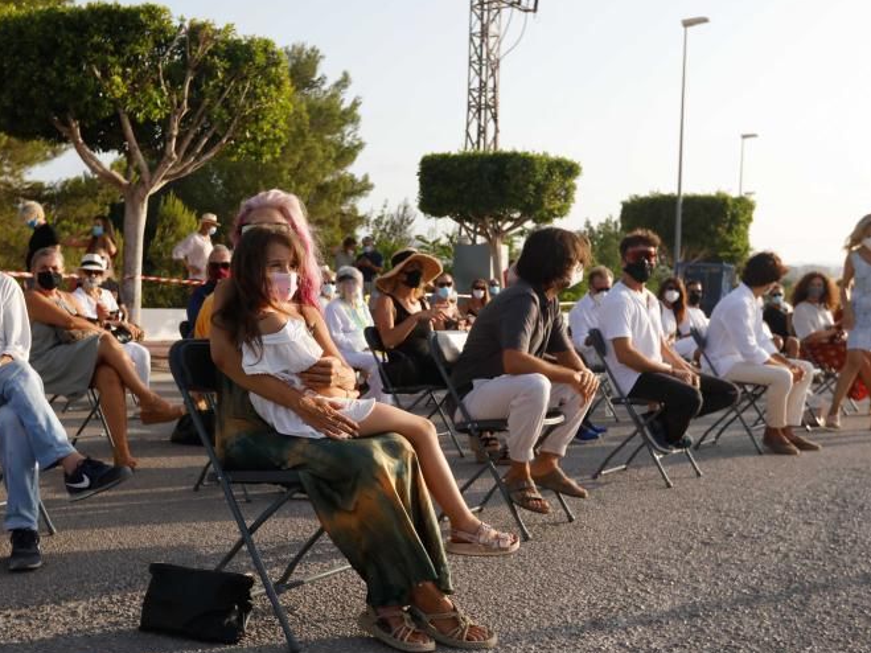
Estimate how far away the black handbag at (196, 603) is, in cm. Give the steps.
Endpoints: (144, 594), (252, 611)
Actual size: about 36.0 cm
Size in the image = sqrt((252 - 144)^2 + (611 - 594)^2) = 109 px
Focal length: about 1100 px
Depth = focal length * actual size / size in the image = 1100 * 36.0 / 109 = 363.3 cm
